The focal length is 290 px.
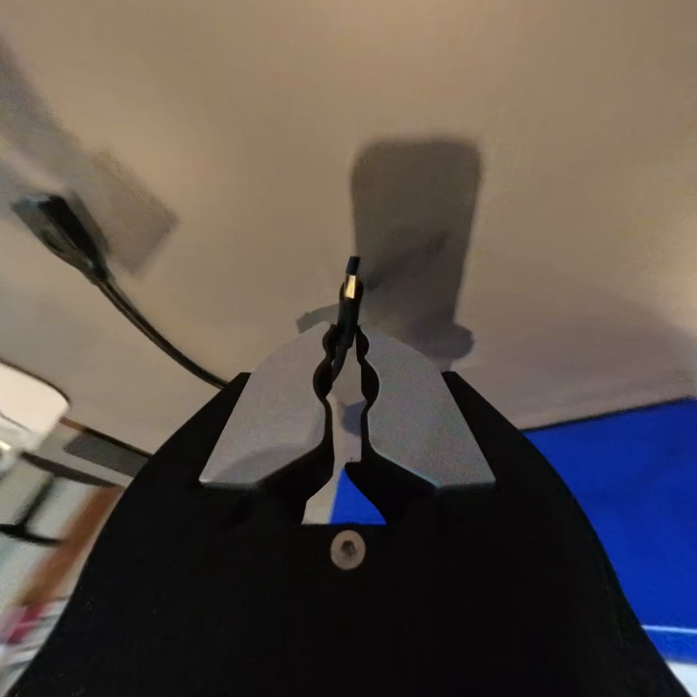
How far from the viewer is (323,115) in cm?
9.7

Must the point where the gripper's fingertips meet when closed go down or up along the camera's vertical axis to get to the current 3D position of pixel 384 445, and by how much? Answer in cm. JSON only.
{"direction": "down", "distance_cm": 3.3}

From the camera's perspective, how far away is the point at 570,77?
0.085 meters

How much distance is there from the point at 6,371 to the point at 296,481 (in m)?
0.310

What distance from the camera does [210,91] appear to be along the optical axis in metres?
0.096

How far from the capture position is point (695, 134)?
0.296ft

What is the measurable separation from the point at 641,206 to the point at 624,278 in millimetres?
32

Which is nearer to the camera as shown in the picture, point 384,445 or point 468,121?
point 384,445

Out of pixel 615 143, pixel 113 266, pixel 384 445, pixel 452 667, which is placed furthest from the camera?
pixel 113 266

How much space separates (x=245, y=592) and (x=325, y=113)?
0.415ft

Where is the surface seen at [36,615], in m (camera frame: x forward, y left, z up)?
(1.465, 1.561, -1.338)

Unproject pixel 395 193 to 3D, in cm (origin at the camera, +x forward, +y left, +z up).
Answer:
(11.2, -1.8, 6.0)

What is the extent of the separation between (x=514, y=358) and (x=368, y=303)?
9.0cm

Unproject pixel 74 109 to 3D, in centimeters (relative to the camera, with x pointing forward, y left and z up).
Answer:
(10.4, 9.7, 8.5)

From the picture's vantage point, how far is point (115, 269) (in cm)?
15.3

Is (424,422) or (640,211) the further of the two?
(640,211)

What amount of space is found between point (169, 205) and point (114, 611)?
0.136 meters

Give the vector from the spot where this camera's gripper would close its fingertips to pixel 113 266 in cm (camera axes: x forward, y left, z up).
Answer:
(0.9, 12.2, 3.3)

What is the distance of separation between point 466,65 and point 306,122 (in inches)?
2.00

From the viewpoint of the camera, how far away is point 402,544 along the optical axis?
0.049 meters

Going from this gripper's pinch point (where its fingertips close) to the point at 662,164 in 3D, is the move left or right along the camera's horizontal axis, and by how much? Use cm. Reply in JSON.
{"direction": "right", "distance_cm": 10.5}

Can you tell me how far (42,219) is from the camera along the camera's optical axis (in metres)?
0.126

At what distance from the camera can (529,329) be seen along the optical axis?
150 mm

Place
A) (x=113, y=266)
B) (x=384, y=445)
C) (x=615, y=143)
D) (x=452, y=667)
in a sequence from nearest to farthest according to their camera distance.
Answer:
(x=452, y=667)
(x=384, y=445)
(x=615, y=143)
(x=113, y=266)

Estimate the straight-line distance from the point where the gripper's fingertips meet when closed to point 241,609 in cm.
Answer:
11.2

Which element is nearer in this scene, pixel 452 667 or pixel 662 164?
pixel 452 667

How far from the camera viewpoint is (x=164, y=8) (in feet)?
0.275
